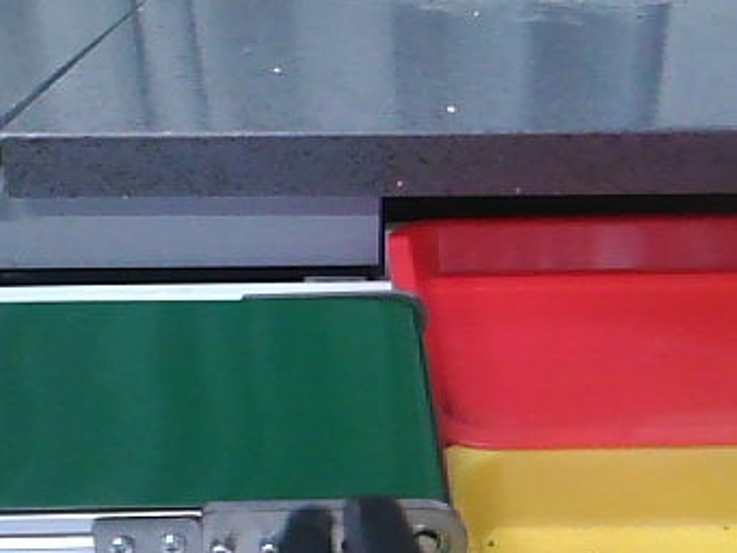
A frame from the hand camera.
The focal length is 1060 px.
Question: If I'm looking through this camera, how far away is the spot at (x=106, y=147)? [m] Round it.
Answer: Around 0.60m

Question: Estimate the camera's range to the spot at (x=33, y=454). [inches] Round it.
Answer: Around 14in

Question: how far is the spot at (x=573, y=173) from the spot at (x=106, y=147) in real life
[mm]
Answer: Around 267mm

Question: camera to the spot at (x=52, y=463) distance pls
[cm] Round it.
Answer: Around 35cm

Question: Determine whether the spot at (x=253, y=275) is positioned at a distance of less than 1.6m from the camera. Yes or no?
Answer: Yes

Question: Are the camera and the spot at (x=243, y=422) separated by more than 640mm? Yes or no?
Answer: No

